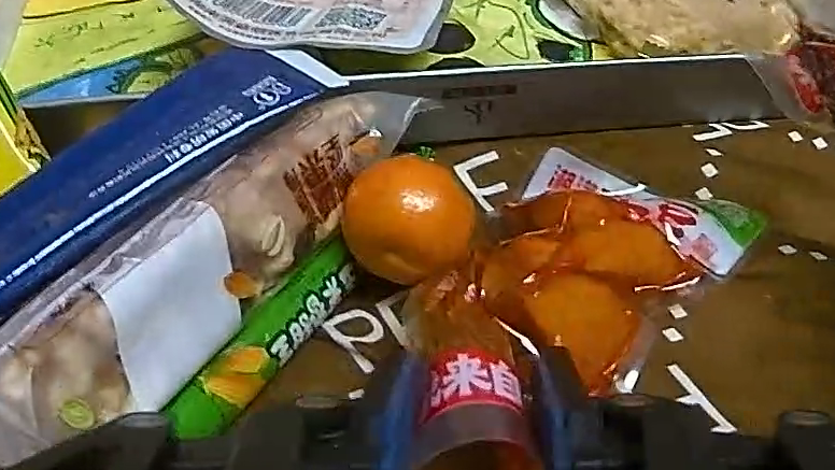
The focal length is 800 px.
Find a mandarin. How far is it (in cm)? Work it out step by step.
Position in the image: (410, 218)
Endpoints: (349, 249), (466, 190)
Apparent size = √((466 - 349)² + (249 - 190)²) = 131 px
Real size ≈ 3.2 cm
Depth = focal length · real size / apparent size = 800 · 3.2 / 131 = 19.5 cm
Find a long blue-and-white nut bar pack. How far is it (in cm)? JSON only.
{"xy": [82, 227], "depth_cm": 17.5}
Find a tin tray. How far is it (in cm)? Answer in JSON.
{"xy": [577, 89], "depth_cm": 25.0}
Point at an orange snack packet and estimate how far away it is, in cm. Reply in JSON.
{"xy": [590, 260], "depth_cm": 18.9}
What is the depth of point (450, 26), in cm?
30.2
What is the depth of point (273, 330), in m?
0.188
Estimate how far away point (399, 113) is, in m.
0.222
